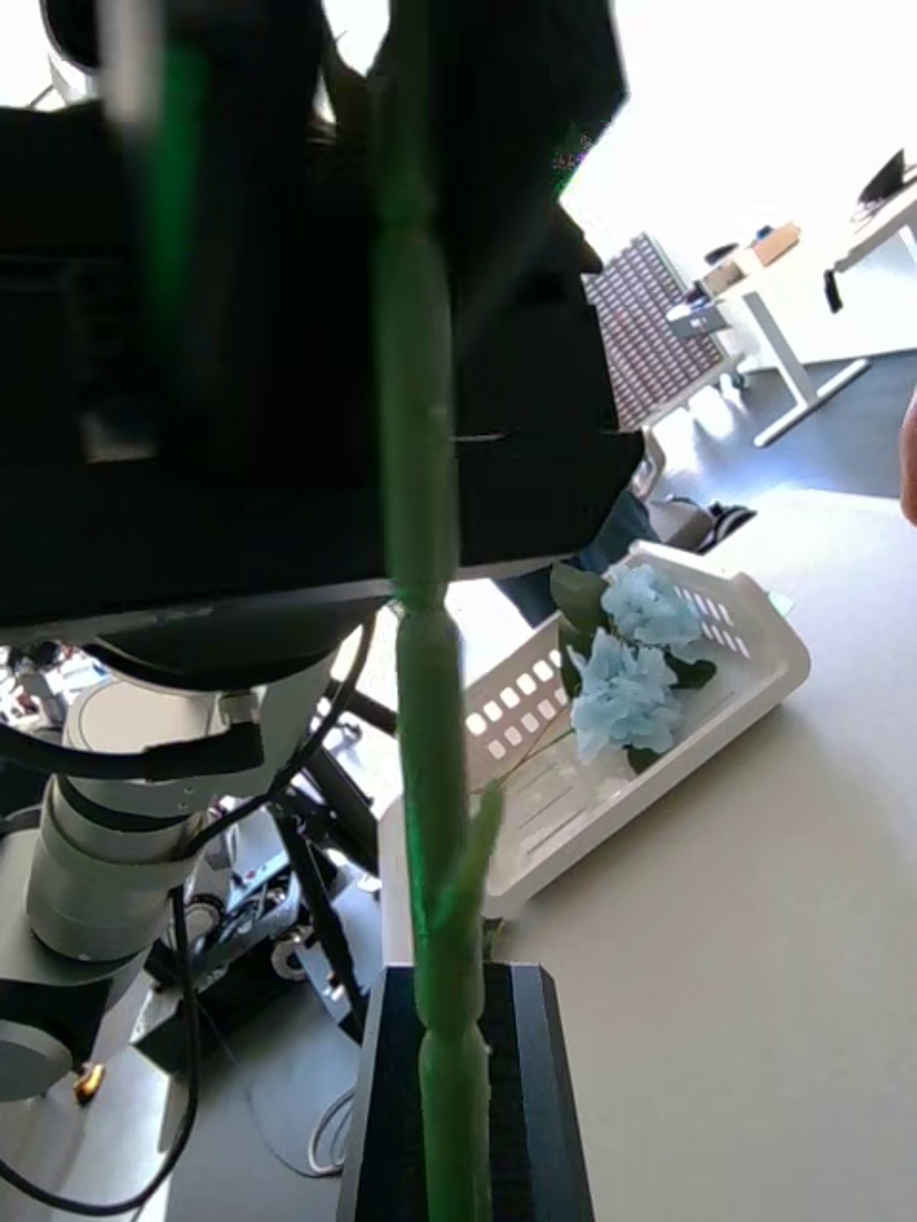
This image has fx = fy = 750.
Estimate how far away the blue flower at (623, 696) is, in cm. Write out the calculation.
Physical size ≈ 10.7 cm
Endpoints: (616, 638), (630, 744)
Apparent size = √((630 − 616)² + (744 − 638)²) = 107 px
Depth = focal length × physical size / apparent size = 750 × 10.7 / 107 = 75.0 cm
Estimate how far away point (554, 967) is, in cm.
58.8
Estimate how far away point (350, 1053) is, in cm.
191.0
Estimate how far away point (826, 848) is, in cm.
51.4
